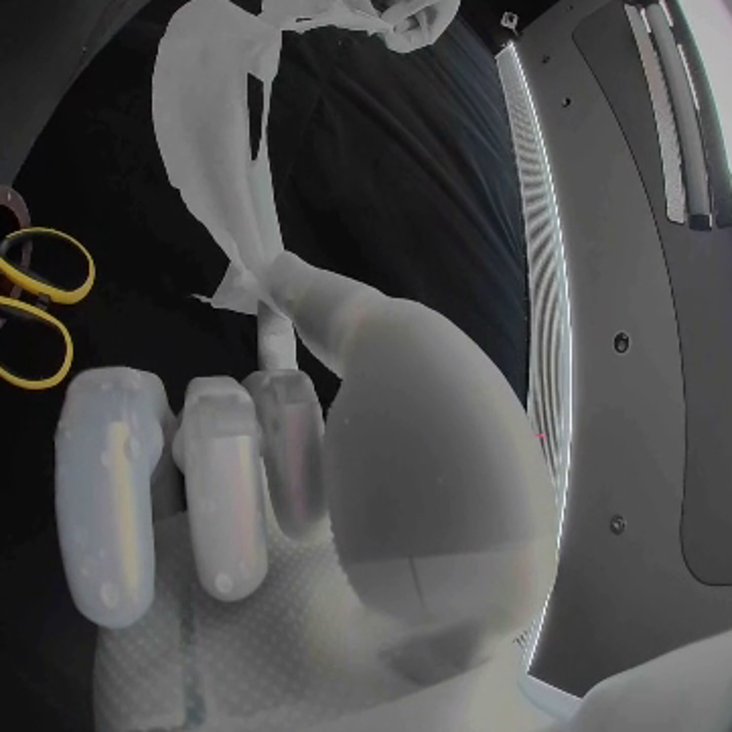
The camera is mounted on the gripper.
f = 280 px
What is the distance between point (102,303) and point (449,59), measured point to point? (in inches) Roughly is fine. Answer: Straight line: 75 inches.
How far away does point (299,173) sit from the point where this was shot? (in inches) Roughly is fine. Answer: It's 24 inches away.
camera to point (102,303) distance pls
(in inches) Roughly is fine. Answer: 13 inches.
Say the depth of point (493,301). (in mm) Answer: Close to 1189 millimeters.
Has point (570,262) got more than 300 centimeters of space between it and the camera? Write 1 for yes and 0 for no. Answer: 0
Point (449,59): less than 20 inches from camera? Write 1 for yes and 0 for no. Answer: 0
